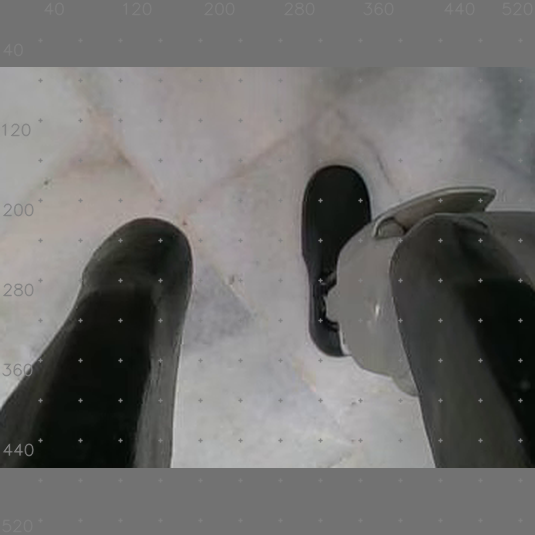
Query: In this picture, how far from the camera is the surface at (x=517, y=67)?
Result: 60.4 cm
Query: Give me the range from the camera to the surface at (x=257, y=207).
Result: 62.3 cm
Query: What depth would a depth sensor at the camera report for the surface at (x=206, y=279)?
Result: 63.4 cm
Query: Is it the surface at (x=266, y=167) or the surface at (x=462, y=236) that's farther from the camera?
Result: the surface at (x=266, y=167)
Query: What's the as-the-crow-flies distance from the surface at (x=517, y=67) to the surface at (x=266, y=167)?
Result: 27.6 cm
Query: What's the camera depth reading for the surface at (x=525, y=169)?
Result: 62.0 cm
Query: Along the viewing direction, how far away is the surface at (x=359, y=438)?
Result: 66.4 cm
